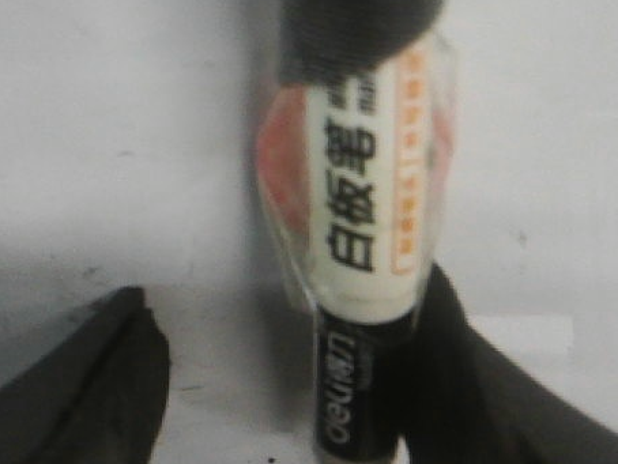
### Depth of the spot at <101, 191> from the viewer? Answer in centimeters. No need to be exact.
It's roughly 11 centimeters from the lens.

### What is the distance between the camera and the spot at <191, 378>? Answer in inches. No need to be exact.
Roughly 5 inches from the viewpoint.

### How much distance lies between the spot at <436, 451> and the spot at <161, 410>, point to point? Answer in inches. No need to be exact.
The distance is about 2 inches.

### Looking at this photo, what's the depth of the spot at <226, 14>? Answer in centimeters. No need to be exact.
It's roughly 10 centimeters from the lens.

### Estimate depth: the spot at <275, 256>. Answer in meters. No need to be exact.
About 0.12 meters from the camera.

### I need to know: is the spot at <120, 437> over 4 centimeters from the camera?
yes

